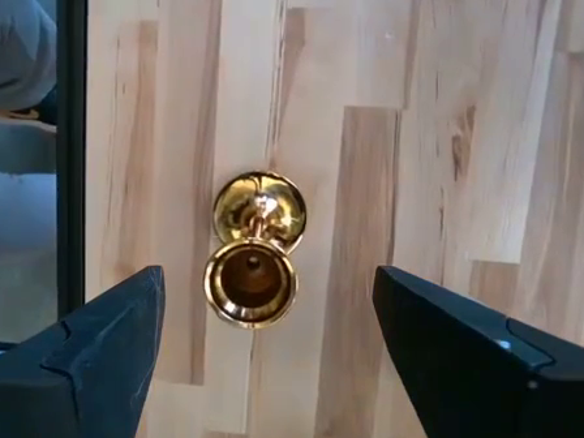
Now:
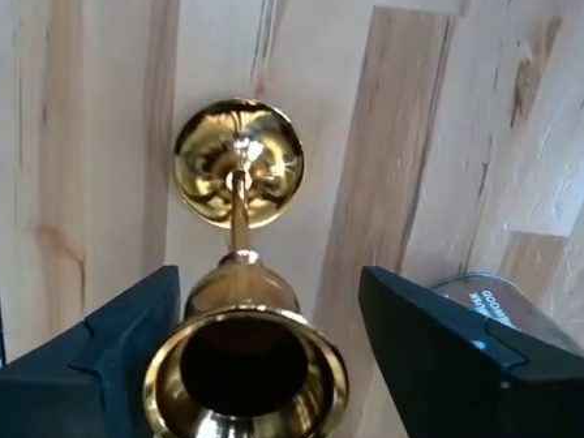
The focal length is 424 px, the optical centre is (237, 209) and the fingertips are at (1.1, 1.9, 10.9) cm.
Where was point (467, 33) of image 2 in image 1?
[411, 120]
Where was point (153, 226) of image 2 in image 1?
[198, 265]
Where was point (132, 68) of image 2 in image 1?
[185, 155]
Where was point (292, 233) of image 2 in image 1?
[301, 269]
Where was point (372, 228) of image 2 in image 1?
[362, 263]
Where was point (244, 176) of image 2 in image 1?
[262, 221]
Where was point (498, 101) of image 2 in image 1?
[442, 163]
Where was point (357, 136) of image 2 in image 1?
[343, 194]
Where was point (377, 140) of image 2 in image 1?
[358, 196]
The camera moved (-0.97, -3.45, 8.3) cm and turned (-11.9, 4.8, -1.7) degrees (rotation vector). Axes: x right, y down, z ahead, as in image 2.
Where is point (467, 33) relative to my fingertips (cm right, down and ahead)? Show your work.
In image 1: (411, 120)
Lens distortion: small
Corrected for the turn = (411, 120) rotated by (11.9, -4.8, 1.7) degrees = (385, 32)
Parallax in x = 385 - 467 = -82 px
Pixels from centre = 385 - 237 = 148 px
Depth = (focal length × move right - pixels from centre × move ahead) / parallax = (424 × (-0.97) - 148 × 8.3) / (-82) = (-411.28 - 1228.4) / (-82) = -1639.68 / (-82) = 20.0 cm
Right of the camera ≈ 11.0 cm
Down from the camera ≈ -8.4 cm
Offset = (right, down, depth) - fingertips = (11.0, -8.4, 20.0) - (1.1, 1.9, 10.9) = (9.9, -10.3, 9.1) cm
If I closed now, would that point be between the fingertips? no
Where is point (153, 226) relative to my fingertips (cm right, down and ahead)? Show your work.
In image 1: (198, 265)
Lens distortion: small
Corrected for the turn = (198, 265) rotated by (11.9, -4.8, 1.7) degrees = (162, 175)
Parallax in y = 175 - 226 = -51 px
Pixels from centre = 175 - 209 = -34 px
Depth = (focal length × move down - pixels from centre × move ahead) / parallax = (424 × (-3.45) - (-34) × 8.3) / (-51) = (-1462.8 - (-282.2)) / (-51) = -1180.6 / (-51) = 23.1 cm
Right of the camera = (x - centre x) × depth / focal length = (153 - 237) × 23.1 / 424 = -4.6 cm
Down from the camera = (y - centre y) × depth / focal length = (226 - 209) × 23.1 / 424 = 0.9 cm
Offset = (right, down, depth) - fingertips = (-4.6, 0.9, 23.1) - (1.1, 1.9, 10.9) = (-5.7, -1.0, 12.2) cm
If I closed now, would that point be between the fingertips? no
